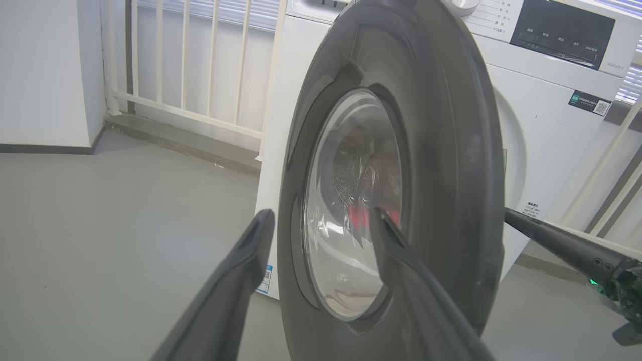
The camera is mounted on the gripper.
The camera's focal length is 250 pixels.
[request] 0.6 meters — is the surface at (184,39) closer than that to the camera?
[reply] No.
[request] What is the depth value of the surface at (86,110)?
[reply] 1.21 meters.
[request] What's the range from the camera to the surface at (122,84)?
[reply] 1.44 meters.
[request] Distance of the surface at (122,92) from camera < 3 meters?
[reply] Yes.
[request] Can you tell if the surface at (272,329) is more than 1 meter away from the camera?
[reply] No.
